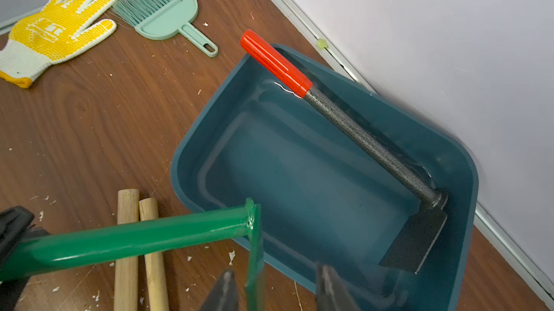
> Can you see if the storage box at 287,166 is left of the fingertips?
no
> Can you see if the red-handled hoe at 366,146 is left of the fingertips?
no
> Along the approach direction, how far must the gripper still advance to reach the storage box at 287,166 in cm? Round it. Spell it out.
twenty-seven centimetres
> I need the approach-axis distance from the fingertips to the red-handled hoe at 366,146. In cm, please. Round it. Spell it out.
twenty-five centimetres
